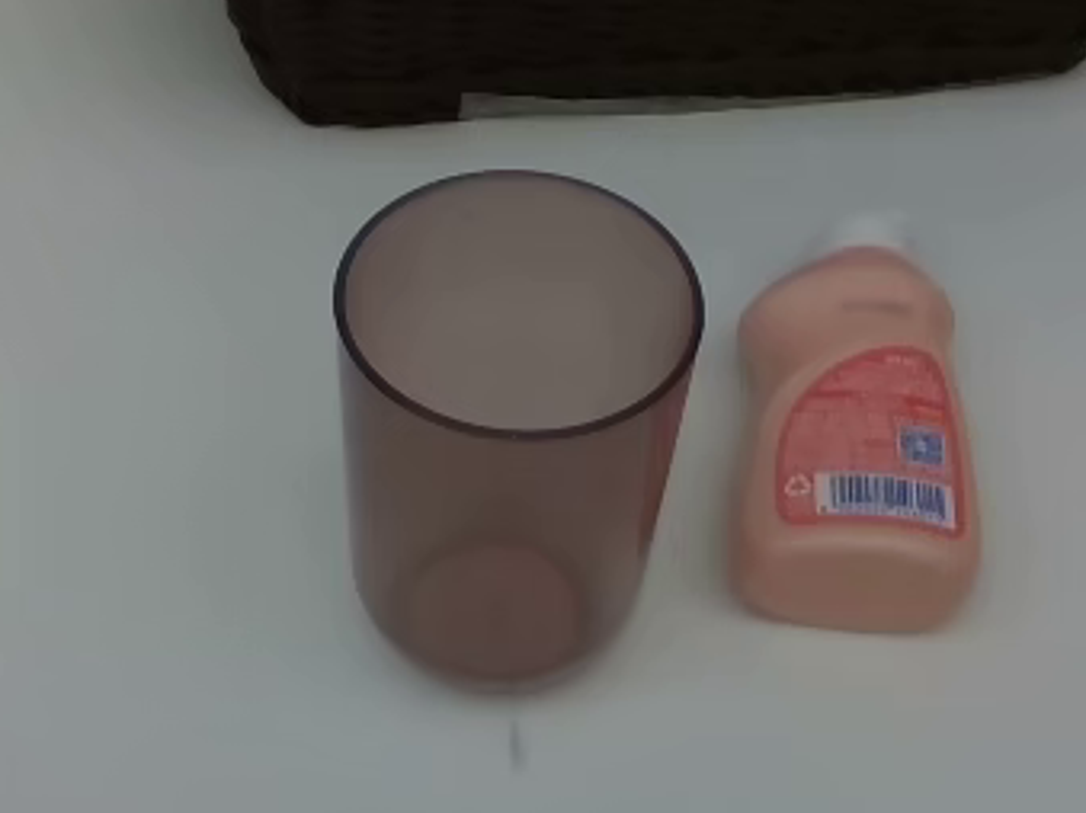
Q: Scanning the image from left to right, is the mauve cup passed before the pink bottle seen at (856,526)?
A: yes
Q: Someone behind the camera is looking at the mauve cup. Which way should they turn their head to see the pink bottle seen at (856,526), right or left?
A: right
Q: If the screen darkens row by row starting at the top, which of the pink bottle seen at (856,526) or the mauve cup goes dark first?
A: the mauve cup
